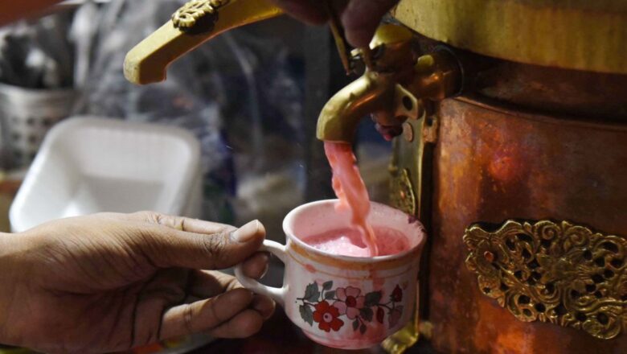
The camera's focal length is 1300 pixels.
- which one closer to camera, the brass tap seen at (389, 85) or the white styrofoam tray?
- The brass tap
- Give me the range from the camera to the point at (45, 286).
- Roughly 81.4cm
- Would you say the white teacup lies more than 47cm from where the camera is? Answer yes or no.
- Yes
